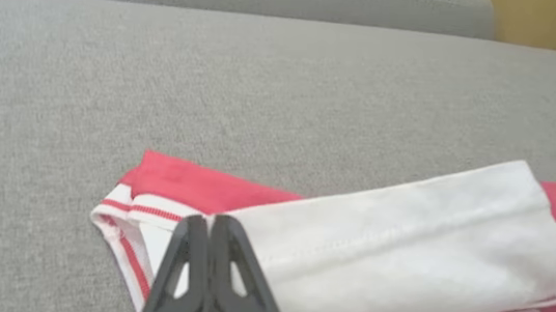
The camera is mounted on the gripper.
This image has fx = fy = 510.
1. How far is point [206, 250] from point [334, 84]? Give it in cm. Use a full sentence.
Measured in 3D, the distance from point [206, 250] to point [334, 84] is 26.2 cm.
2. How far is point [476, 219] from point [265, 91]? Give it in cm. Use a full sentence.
Measured in 3D, the distance from point [476, 219] to point [265, 91] is 16.5 cm.
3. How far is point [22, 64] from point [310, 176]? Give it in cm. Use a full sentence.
Measured in 3D, the distance from point [22, 64] to point [310, 176] is 16.5 cm.
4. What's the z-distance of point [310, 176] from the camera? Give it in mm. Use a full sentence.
From where the picture was taken, point [310, 176] is about 259 mm away.
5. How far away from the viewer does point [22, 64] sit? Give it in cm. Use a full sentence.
The z-distance from the camera to point [22, 64] is 26.1 cm.
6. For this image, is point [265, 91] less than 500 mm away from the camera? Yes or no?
yes
